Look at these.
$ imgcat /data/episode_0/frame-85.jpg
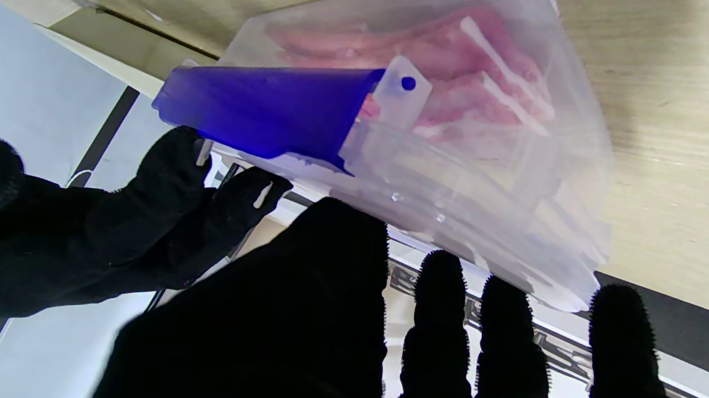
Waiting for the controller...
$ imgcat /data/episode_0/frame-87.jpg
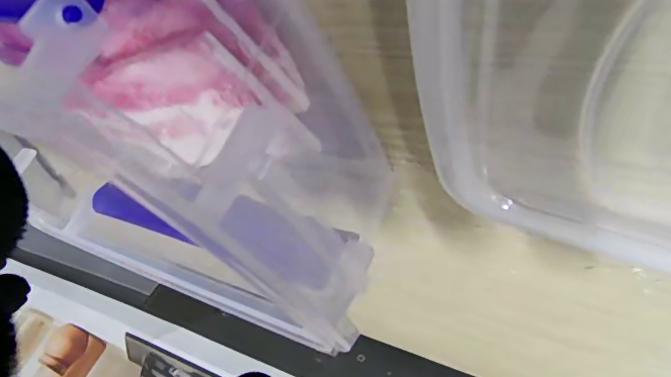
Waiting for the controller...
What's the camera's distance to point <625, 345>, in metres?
approx. 0.255 meters
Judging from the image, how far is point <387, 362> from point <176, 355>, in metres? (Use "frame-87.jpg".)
approx. 0.240 meters
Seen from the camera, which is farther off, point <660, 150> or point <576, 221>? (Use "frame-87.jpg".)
point <576, 221>
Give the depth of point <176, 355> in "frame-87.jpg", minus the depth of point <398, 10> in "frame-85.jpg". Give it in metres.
0.461 meters
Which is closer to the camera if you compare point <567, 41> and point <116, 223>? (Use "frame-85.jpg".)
point <567, 41>
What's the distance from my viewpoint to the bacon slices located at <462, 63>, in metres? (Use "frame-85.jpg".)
approx. 0.113 meters
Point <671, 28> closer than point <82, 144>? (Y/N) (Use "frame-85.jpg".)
Y
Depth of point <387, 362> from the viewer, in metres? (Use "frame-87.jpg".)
approx. 0.511 meters
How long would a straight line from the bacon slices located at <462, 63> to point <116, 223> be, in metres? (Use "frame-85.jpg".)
approx. 0.129 meters
